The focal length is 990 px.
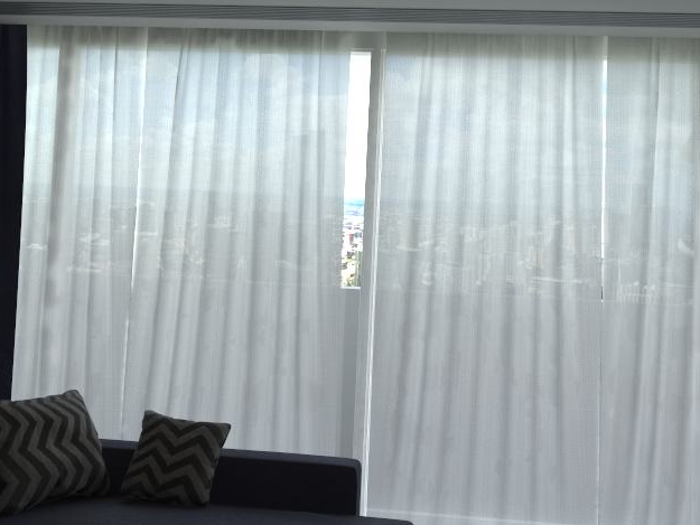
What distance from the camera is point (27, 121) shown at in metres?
5.29

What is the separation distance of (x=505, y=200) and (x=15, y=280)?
2.59m

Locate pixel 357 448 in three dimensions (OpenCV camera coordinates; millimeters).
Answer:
(40, 936, 5182)

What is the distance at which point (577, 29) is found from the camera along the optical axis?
4.71 meters

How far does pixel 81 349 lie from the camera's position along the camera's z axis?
530cm

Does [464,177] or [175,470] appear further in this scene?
[464,177]

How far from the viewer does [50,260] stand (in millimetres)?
5241

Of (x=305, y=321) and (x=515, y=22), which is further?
(x=305, y=321)

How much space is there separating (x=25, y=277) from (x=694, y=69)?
3.60 meters

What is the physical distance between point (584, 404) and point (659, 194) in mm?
1094

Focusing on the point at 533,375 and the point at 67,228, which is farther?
the point at 67,228

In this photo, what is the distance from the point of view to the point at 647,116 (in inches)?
190

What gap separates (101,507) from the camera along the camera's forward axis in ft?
13.9

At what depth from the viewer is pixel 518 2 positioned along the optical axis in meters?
4.24

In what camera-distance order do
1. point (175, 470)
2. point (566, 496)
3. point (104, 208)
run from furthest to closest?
point (104, 208) > point (566, 496) > point (175, 470)

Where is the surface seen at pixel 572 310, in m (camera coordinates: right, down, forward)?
(1.10, 0.23, 4.94)

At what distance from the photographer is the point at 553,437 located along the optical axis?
16.2ft

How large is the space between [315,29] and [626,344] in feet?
7.22

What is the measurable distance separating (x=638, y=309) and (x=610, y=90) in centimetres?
109

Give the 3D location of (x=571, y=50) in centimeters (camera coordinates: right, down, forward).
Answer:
(112, -106, 490)

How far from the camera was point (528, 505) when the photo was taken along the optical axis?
4.96 metres

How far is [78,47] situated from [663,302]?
3319 millimetres

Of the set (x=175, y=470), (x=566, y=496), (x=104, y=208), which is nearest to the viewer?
(x=175, y=470)
